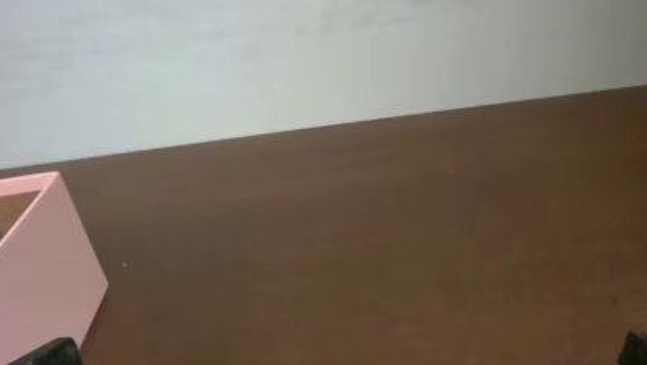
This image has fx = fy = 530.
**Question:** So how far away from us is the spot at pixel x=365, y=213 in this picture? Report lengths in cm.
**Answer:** Its depth is about 45.6 centimeters.

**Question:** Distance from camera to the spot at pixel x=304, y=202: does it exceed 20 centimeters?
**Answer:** yes

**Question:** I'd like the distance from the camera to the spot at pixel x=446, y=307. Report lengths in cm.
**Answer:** 34.7 centimeters from the camera.

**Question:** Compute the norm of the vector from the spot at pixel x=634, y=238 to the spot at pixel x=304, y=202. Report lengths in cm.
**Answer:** Estimated: 27.1 centimeters.

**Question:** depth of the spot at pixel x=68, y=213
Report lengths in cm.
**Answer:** I'd estimate 37.5 centimeters.

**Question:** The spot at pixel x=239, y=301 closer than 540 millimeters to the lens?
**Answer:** yes

